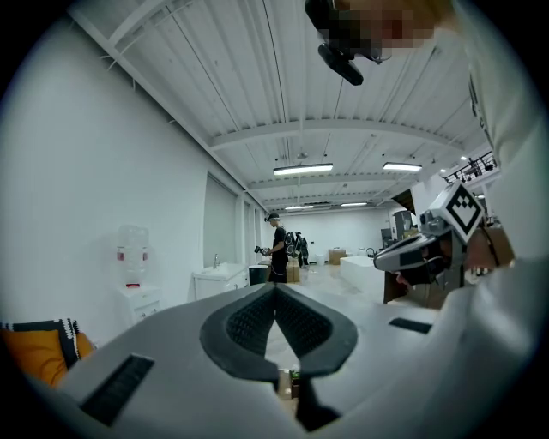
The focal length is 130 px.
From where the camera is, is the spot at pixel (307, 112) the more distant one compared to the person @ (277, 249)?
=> no
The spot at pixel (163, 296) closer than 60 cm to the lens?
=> no
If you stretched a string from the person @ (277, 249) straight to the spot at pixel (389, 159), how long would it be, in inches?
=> 141.7 in
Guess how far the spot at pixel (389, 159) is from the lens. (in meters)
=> 2.516 m
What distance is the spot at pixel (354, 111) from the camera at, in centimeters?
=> 143.7 cm
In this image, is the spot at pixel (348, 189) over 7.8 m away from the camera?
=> no
